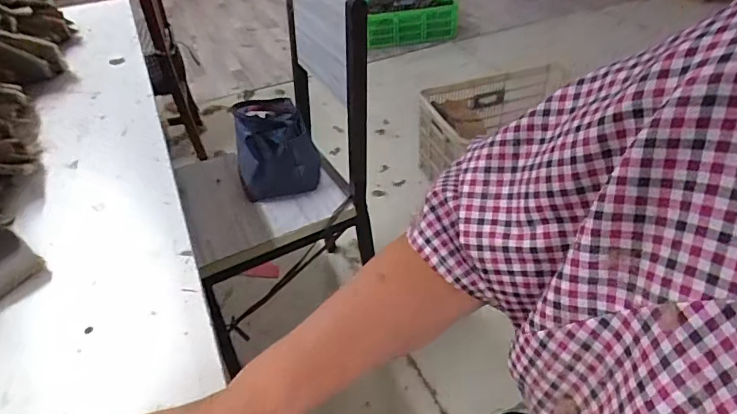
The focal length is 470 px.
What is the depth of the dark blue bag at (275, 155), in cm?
108.7
